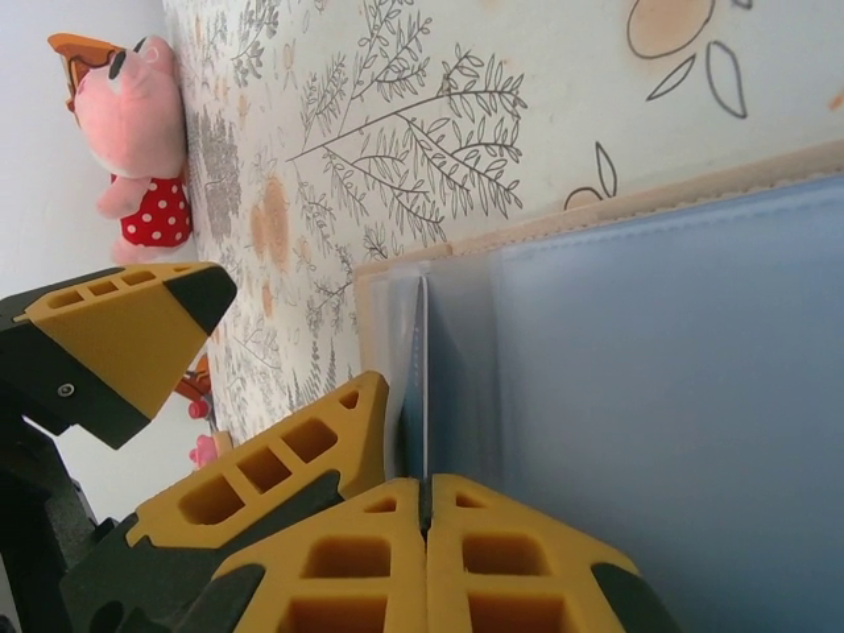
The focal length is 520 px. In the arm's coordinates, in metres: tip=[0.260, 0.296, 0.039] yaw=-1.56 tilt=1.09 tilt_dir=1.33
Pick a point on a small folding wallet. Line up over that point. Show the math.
Small folding wallet: at (620, 361)
Going straight down, the gripper lands at: (521, 474)
Error right in the picture ≈ 0.020 m
Error up in the picture ≈ 0.029 m
Picture right, in the arm's axes = (cos(yaw), sin(yaw)) = (cos(-1.56), sin(-1.56)) = (0.011, -1.000)
Picture up, in the arm's axes = (-sin(yaw), cos(yaw)) = (1.000, 0.011)
Move = error right × picture right + error up × picture up = 0.020 × (0.011, -1.000) + 0.029 × (1.000, 0.011) = (0.029, -0.020) m
Goal = tip + move = (0.260, 0.296) + (0.029, -0.020) = (0.289, 0.276) m
Distance to move = √(0.029² + (-0.020)²) = 0.035 m
Already lined up (within 0.02 m)? 0.035 ≥ 0.02, so no
